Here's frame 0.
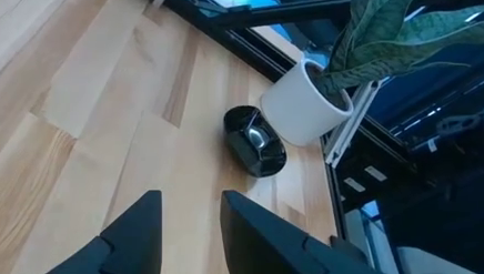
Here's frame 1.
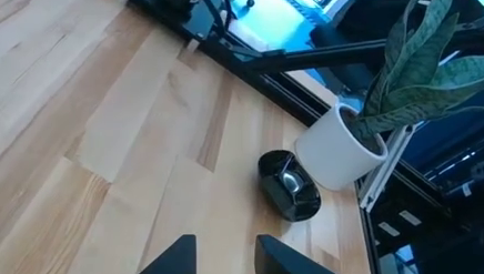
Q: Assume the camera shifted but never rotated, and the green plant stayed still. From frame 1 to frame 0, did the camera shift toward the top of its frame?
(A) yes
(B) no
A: B
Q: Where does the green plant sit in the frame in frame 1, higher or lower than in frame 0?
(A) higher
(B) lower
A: B
